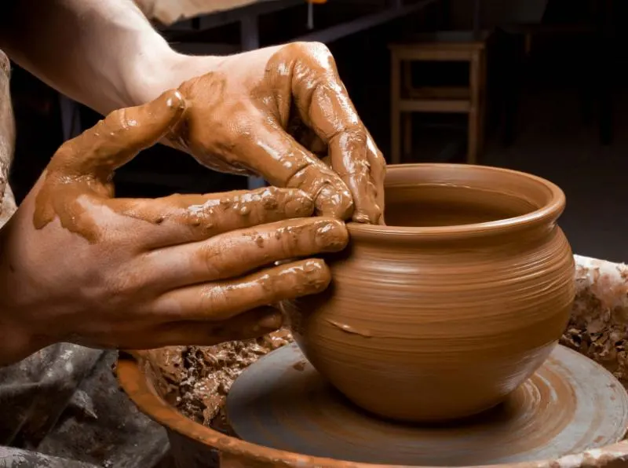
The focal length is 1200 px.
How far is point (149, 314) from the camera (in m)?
0.637
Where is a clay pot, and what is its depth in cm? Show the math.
Location: (443, 294)
Opposite edges: (337, 388), (561, 192)
Apparent size = sqrt((561 - 337)**2 + (388 - 192)**2) = 298 px
True size ~ 15.5 cm
Distance = focal length * true size / apparent size = 1200 * 15.5 / 298 = 62.4 cm
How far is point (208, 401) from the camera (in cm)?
75.1
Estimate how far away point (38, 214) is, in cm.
63.9
